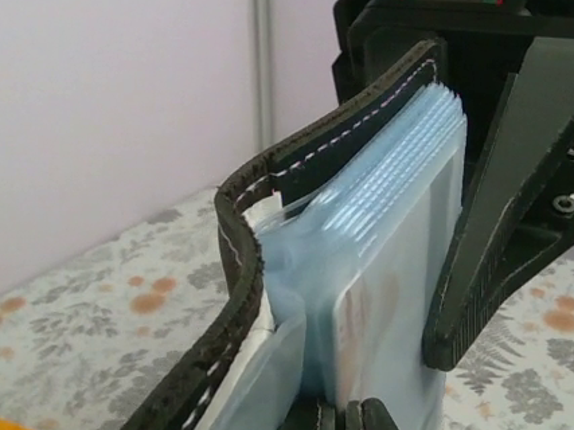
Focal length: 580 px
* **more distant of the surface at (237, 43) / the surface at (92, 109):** the surface at (237, 43)
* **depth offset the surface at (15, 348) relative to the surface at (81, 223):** -0.16m
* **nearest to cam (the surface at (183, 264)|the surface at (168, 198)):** the surface at (183, 264)
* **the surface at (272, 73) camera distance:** 1.02m
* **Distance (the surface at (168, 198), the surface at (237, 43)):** 0.28m
